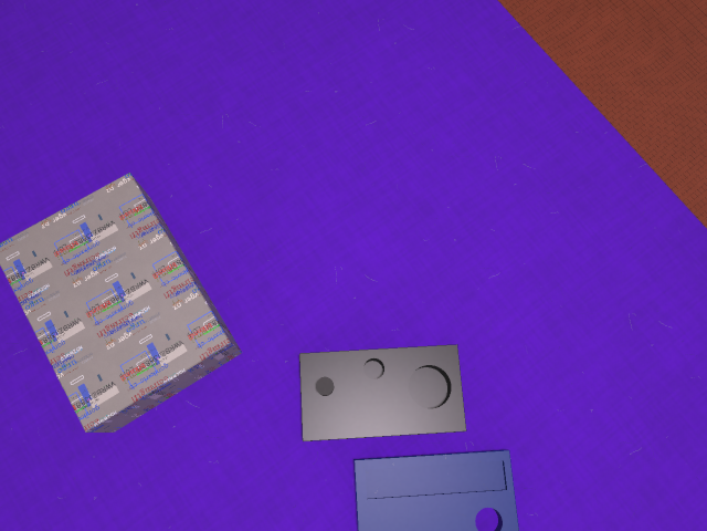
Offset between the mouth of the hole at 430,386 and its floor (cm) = 2 cm
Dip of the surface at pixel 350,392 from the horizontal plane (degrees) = 0°
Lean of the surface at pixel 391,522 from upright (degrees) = 90°
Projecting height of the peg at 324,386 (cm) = 1 cm
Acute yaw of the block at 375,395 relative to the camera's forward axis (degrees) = 82°
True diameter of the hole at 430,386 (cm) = 3 cm
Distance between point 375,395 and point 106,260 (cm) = 23 cm
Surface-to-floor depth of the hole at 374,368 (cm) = 2 cm
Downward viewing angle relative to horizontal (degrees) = 75°
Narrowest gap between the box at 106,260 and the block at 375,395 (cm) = 5 cm
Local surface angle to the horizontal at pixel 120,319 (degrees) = 0°
